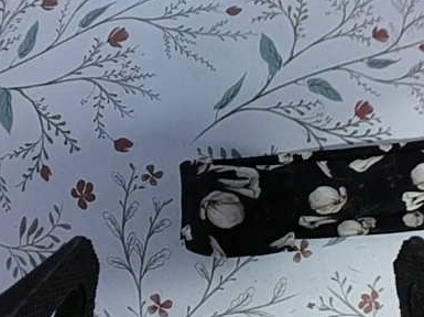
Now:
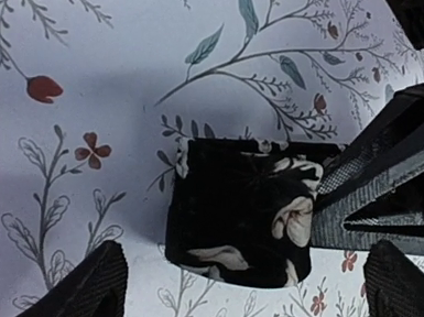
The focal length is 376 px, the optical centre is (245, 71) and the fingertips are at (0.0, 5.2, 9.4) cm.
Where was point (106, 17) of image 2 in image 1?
[155, 95]
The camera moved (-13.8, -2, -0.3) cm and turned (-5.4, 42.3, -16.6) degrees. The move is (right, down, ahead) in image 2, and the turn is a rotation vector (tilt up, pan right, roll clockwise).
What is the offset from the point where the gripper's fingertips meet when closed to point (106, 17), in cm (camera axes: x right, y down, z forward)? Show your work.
In image 1: (155, 95)
Lens distortion: small
Without the rotation = (155, 95) rotated by (5.4, -42.3, 16.6) degrees = (-302, -46)
Shift in x = -302 - 106 = -408 px
Pixels from centre = -302 - 245 = -547 px
Depth = (focal length * move right - pixels from centre * move ahead) / shift = (376 * (-13.8) - (-547) * (-0.3)) / (-408) = (-5188.8 - 164.1) / (-408) = -5352.9 / (-408) = 13.1 cm
Right of the camera ~ -5.1 cm
Down from the camera ~ -2.0 cm
From the fingertips = (right, down, depth) - fingertips = (-5.1, -2.0, 13.1) - (0.0, 5.2, 9.4) = (-5.1, -7.2, 3.7) cm
Would the fingertips close on that exact spot? no
